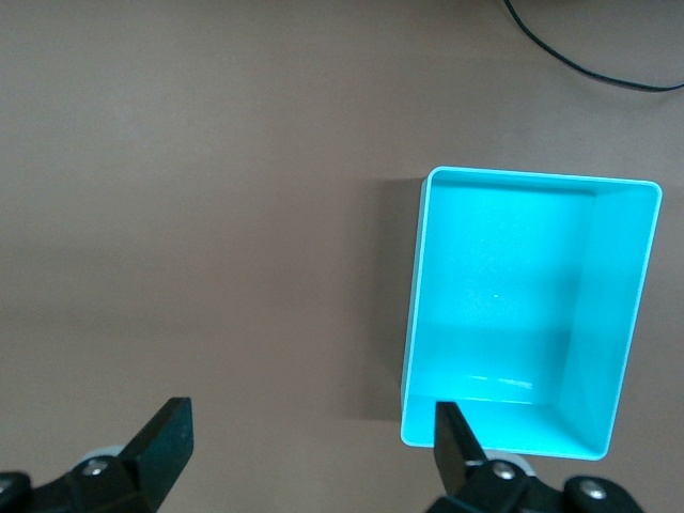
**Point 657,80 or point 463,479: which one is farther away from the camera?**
Point 657,80.

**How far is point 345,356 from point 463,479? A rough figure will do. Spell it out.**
Forty-six centimetres.

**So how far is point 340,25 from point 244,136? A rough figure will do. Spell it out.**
Eighteen centimetres.

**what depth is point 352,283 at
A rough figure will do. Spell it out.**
Fifty-five centimetres.

